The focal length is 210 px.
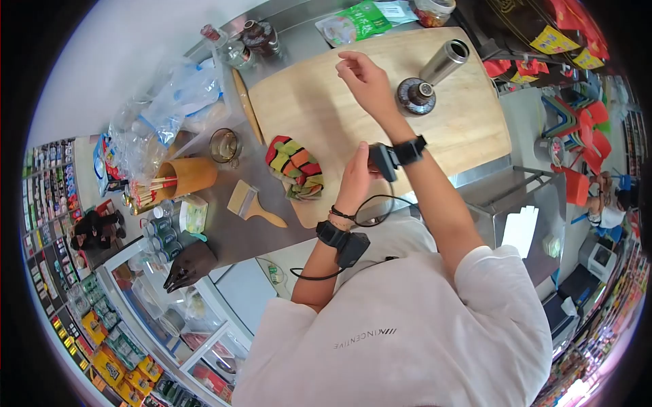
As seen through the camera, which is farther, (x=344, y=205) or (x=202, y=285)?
(x=202, y=285)

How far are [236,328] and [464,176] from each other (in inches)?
55.05

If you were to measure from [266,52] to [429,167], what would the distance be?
601 mm

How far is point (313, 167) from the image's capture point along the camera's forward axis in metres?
0.562

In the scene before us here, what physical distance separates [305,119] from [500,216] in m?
1.135

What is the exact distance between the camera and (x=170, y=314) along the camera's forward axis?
114.1 centimetres

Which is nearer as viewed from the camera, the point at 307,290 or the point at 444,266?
the point at 444,266

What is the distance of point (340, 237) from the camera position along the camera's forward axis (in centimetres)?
36.6

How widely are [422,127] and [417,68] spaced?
0.200m

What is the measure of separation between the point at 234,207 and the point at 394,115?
59.9cm

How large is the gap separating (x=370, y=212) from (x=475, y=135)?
0.450m

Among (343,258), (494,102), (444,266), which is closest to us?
(444,266)

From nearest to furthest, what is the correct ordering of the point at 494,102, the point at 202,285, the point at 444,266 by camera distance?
the point at 444,266 < the point at 494,102 < the point at 202,285

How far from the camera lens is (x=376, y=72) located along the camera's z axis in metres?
0.271

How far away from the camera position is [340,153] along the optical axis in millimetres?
575

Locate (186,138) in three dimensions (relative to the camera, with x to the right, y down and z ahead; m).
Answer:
(-0.584, -0.275, 0.605)

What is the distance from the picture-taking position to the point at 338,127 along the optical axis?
22.13 inches

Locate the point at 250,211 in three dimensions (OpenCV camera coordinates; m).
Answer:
(-0.296, 0.002, 0.652)

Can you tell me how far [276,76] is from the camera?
0.540 m

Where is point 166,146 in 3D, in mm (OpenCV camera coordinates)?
(-488, -182, 417)

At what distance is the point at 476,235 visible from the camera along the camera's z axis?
29.2 centimetres

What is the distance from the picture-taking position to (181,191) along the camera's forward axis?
0.608 m
